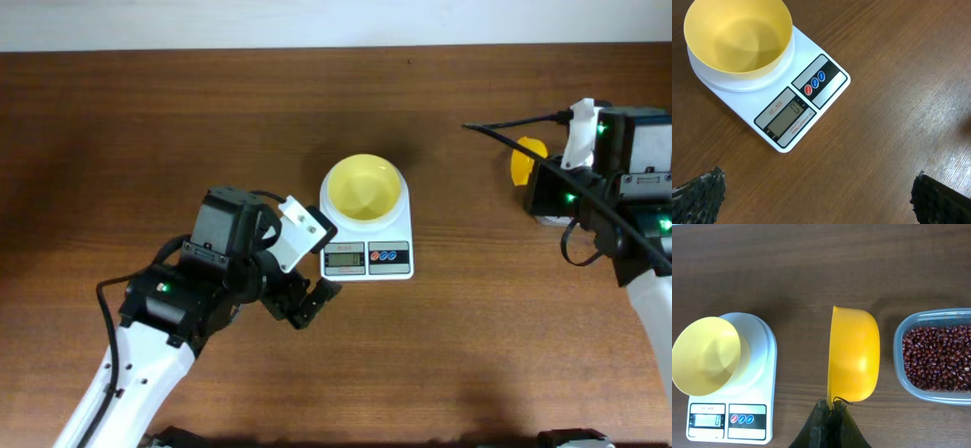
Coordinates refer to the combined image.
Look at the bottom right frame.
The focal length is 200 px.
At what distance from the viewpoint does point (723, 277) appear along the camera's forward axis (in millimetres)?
453

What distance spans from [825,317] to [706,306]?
26.2 cm

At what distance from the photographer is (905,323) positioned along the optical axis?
0.268 m

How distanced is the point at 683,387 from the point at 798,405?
0.173 metres

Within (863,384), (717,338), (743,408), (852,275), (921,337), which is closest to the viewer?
(863,384)

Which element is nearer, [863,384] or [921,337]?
[863,384]

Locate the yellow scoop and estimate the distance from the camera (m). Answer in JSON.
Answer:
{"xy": [852, 358], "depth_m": 0.097}

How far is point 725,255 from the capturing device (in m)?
0.470

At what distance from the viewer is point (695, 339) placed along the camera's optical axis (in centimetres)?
34.6

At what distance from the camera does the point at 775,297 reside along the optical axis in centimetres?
41.1

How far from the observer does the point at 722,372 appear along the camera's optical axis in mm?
344

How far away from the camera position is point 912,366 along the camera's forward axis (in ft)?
0.918

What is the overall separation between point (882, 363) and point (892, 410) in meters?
0.074

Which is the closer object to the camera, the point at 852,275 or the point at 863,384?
the point at 863,384

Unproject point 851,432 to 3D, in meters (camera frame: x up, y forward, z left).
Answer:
(-0.030, 0.063, -0.010)

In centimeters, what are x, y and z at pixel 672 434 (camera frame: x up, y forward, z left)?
(-17.8, 37.8, 26.8)

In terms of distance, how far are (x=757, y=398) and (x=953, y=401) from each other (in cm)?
28.5

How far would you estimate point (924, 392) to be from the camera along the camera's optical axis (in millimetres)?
241
